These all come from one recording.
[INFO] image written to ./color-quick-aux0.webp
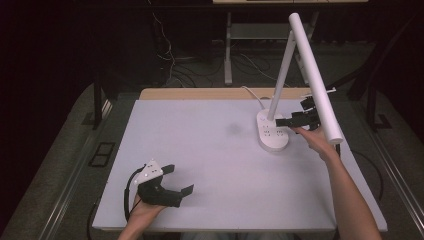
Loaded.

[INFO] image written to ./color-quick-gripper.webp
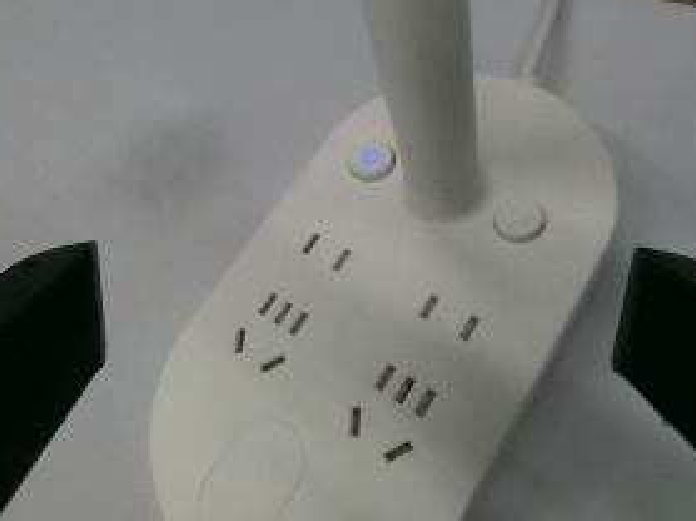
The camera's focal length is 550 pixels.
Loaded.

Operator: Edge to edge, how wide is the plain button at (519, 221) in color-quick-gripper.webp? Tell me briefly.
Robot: The plain button at (519, 221) in color-quick-gripper.webp is approximately 1.4 cm in width.
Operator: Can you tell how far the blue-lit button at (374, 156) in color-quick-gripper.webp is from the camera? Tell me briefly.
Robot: The range from the camera to the blue-lit button at (374, 156) in color-quick-gripper.webp is 18.5 cm.
